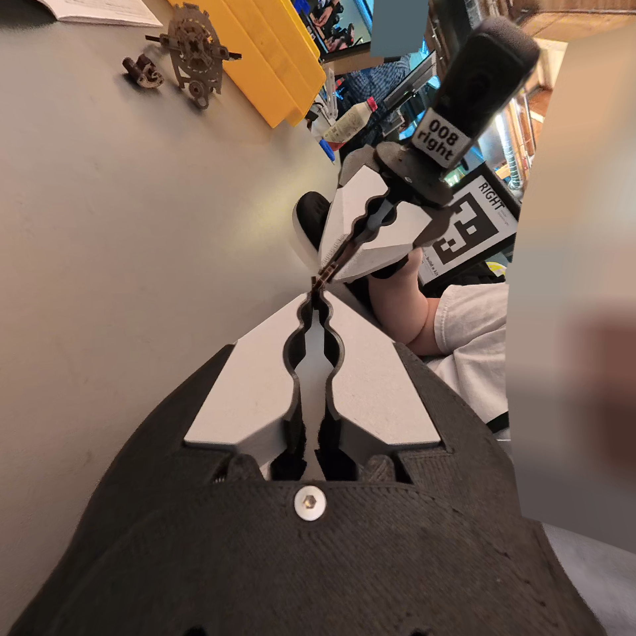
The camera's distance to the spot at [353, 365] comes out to 8.7 cm.
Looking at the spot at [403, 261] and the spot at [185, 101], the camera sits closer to the spot at [403, 261].
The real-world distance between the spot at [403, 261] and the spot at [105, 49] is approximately 26.4 cm.
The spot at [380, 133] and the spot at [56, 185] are 224.4 cm apart.
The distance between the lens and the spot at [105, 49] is 19.1 cm.
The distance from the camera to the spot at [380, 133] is 190.1 cm.
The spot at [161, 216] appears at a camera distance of 16.6 cm.
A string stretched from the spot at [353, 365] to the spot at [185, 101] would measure 30.0 cm.
